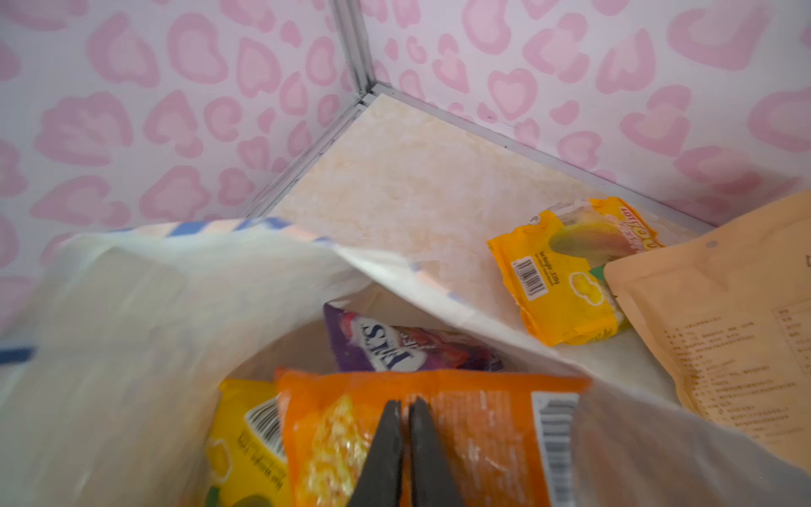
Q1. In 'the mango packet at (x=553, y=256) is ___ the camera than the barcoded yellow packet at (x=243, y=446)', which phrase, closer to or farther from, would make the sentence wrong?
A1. closer to

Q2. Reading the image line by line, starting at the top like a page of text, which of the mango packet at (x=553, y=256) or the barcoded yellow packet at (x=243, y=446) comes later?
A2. the barcoded yellow packet

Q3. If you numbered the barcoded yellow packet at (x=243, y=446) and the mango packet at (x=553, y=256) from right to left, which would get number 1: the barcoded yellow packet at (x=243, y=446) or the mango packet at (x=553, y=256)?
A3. the mango packet

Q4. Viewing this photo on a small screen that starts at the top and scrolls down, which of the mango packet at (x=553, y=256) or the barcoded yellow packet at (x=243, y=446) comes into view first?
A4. the mango packet

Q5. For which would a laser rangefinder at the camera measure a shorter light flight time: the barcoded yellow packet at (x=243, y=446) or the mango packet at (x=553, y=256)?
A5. the barcoded yellow packet

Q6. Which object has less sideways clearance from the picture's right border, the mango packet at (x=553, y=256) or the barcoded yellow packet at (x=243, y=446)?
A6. the mango packet

